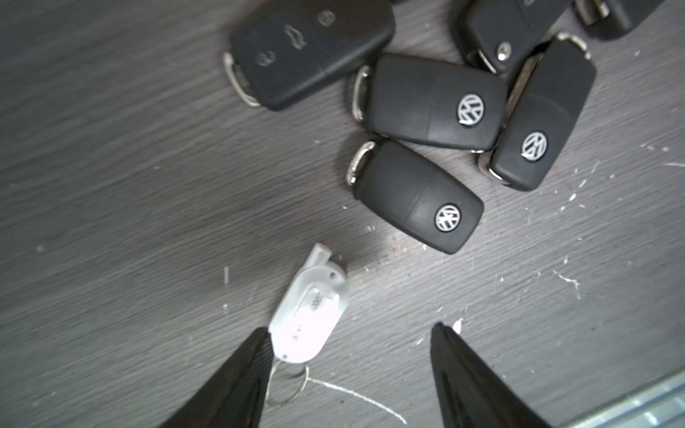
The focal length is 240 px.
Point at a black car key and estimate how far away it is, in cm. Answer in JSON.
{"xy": [400, 184], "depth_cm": 11.0}
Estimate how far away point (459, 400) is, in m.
0.076
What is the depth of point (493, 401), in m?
0.061
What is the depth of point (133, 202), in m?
0.110
